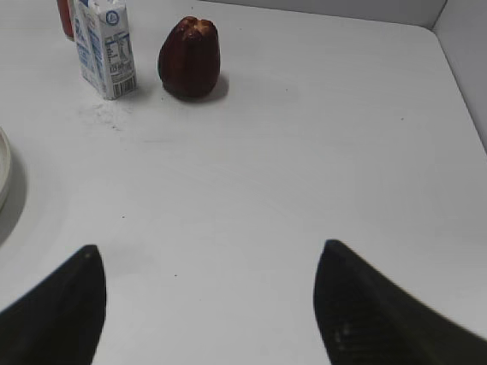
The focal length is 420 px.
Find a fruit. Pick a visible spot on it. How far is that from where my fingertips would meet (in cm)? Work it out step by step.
Where the fingertips would meet: at (213, 277), depth: about 12.1 cm
Fruit: at (188, 57), depth: about 46.1 cm
Ahead = object depth - fingertip depth = 46.1 - 12.1 = 34.0 cm
Right of the fingertips: about -3.0 cm
Down from the fingertips: about -17.0 cm
Total distance = sqrt(ahead^2 + right^2 + down^2) = sqrt(34.0^2 + (-3.0)^2 + (-17.0)^2) = 38.1 cm
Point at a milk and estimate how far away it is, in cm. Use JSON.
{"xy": [105, 47], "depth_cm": 45.0}
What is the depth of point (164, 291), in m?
0.35
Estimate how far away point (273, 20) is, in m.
0.62
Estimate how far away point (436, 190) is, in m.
0.42
